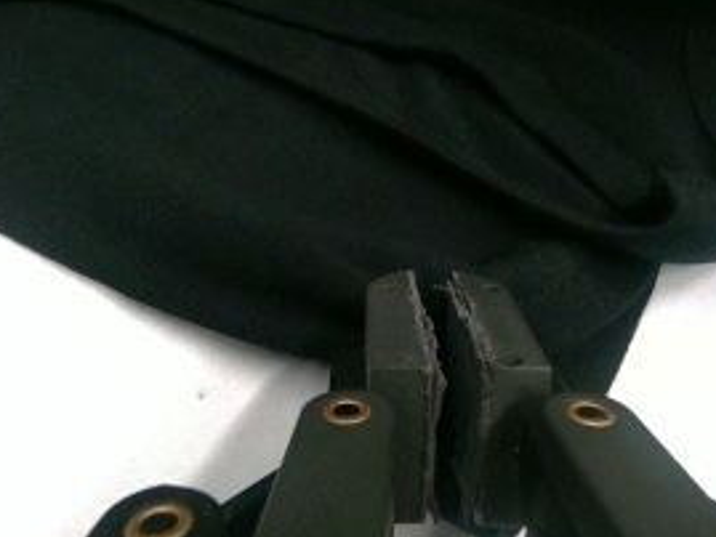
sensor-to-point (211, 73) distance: 6 in
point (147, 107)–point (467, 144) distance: 3 in
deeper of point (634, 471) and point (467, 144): Point (467, 144)
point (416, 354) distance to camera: 3 in
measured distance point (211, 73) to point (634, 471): 6 in
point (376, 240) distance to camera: 5 in
